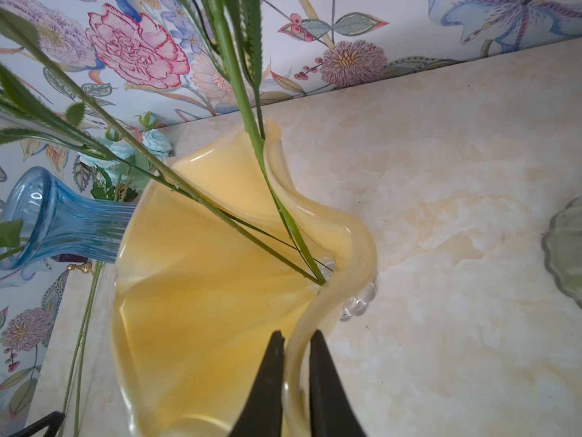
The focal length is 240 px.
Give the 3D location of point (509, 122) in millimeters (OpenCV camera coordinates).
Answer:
(234, -96, 253)

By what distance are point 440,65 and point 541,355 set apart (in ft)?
1.027

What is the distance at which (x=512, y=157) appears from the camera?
0.247 meters

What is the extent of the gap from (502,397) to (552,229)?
0.147 meters

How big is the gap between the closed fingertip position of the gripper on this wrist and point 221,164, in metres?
0.099

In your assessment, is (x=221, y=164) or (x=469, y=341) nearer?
(x=221, y=164)

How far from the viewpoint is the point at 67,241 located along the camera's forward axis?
0.264 m

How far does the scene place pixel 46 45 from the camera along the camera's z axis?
36.1 cm

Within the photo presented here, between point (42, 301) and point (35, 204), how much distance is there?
1.948ft

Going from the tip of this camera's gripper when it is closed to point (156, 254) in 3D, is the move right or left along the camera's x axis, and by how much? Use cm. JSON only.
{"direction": "left", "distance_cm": 8.5}

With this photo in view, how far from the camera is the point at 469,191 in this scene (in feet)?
0.850

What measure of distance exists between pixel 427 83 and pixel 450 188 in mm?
131

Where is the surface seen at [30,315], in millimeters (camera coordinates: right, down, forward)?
(-641, 222, 621)

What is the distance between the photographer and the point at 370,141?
1.051 ft

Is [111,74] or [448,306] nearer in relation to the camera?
[448,306]

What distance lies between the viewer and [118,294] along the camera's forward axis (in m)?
0.141

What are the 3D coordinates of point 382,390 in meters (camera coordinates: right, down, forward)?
(0.098, 0.172, 0.265)

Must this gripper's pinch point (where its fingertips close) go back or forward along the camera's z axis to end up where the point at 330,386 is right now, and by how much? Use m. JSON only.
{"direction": "back", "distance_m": 0.026}

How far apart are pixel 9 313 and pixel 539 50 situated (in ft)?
3.458

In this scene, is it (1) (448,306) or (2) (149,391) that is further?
(1) (448,306)

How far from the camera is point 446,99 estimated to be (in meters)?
0.286

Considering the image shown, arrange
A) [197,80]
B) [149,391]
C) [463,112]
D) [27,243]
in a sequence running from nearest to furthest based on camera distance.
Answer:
[149,391] → [27,243] → [463,112] → [197,80]

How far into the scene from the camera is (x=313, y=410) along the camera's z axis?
6.7cm

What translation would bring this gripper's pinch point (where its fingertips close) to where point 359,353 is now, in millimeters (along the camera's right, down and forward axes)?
(76, 96, 185)

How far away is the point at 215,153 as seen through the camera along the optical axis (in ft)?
0.451

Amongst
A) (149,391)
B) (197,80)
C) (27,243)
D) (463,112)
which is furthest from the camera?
(197,80)

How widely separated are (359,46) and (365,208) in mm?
188
